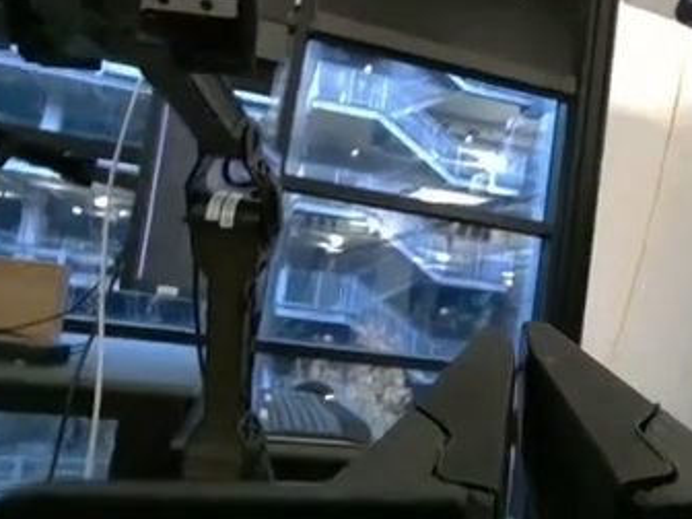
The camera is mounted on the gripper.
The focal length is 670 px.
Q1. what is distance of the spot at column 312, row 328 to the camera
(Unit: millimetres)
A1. The depth is 2650 millimetres.

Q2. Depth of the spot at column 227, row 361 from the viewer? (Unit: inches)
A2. I'd estimate 27.2 inches.

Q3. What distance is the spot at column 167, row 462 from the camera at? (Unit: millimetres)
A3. It's 972 millimetres away.

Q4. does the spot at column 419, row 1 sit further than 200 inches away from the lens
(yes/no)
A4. No

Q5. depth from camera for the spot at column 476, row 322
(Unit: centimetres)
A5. About 271.3 centimetres.

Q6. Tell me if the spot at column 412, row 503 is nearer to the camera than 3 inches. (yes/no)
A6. Yes

